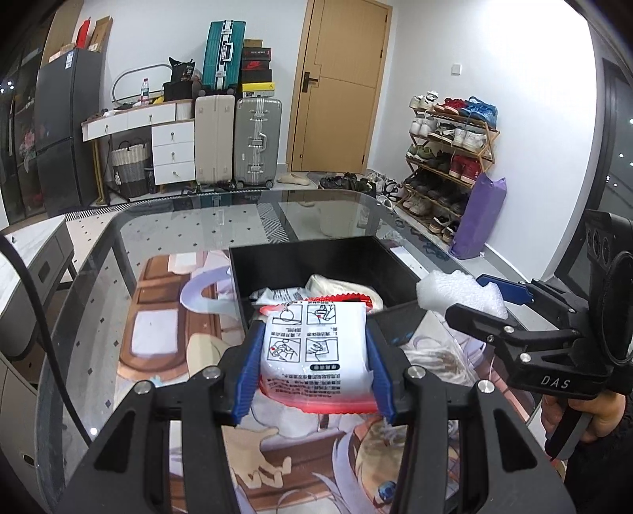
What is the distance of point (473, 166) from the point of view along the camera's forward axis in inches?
47.73

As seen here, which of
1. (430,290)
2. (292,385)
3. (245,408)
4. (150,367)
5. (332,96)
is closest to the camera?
(245,408)

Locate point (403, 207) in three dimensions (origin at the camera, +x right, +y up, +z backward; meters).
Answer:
(0.729, 0.463, -1.889)

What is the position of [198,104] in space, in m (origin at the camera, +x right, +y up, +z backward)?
(-0.848, 1.141, -1.329)

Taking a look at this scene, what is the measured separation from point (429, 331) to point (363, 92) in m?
2.65

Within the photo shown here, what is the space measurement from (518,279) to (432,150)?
115.8 cm

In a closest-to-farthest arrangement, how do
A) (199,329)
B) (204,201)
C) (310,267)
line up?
(199,329)
(310,267)
(204,201)

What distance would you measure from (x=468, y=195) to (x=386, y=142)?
1257 mm

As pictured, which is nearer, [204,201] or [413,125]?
[204,201]

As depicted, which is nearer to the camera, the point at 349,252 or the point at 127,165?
the point at 349,252

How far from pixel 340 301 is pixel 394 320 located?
0.10m

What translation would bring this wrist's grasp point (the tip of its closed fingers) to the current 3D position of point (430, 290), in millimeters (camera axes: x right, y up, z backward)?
(81, 15, -27)

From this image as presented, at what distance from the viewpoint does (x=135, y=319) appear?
222mm

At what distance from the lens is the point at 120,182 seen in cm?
147.5

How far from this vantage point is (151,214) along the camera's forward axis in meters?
0.50

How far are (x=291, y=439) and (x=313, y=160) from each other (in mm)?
2578

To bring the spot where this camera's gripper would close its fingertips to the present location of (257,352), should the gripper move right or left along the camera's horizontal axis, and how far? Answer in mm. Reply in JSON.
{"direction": "left", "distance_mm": 24}

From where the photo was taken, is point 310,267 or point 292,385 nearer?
point 292,385

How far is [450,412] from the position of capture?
6.1 cm

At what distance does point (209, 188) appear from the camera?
5.791ft

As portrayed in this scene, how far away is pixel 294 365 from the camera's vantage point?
0.10 m

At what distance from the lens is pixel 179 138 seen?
56.57 inches

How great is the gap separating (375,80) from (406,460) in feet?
9.50

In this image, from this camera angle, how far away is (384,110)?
222.9 cm

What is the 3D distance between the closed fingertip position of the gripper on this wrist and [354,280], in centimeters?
20.3

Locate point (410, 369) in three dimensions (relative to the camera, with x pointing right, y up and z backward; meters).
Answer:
(0.033, -0.038, -0.076)

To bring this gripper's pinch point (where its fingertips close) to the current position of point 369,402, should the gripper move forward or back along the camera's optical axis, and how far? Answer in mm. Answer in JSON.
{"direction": "back", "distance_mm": 36}
